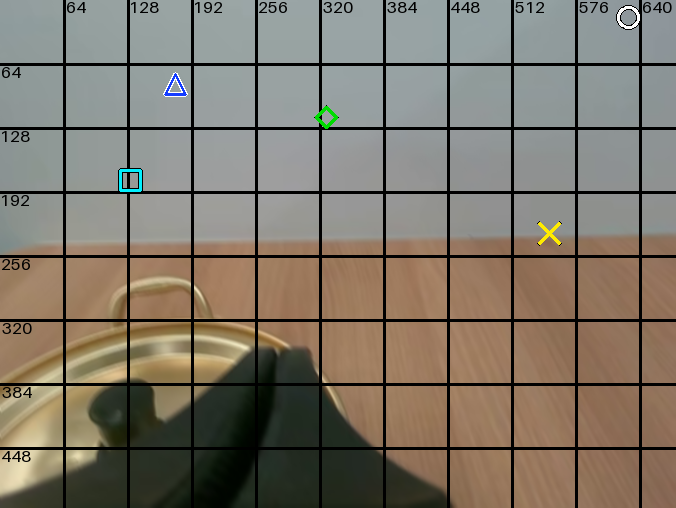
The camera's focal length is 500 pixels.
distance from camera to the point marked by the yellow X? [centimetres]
50.0

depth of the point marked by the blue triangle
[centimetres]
43.0

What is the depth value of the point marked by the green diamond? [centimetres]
44.4

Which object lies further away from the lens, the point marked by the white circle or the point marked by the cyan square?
point marked by the cyan square

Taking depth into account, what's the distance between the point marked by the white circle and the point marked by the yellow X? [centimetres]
20.1

